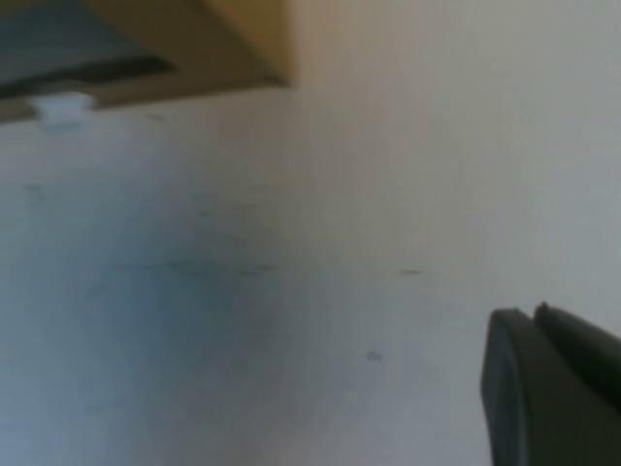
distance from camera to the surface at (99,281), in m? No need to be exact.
0.37 meters.

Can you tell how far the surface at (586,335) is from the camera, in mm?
101 millimeters.

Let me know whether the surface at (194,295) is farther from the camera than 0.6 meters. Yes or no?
No.

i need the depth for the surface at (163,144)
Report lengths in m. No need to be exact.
0.36 meters.

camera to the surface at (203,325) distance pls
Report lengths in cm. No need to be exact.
34 centimeters.

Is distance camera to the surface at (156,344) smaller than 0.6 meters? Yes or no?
Yes.

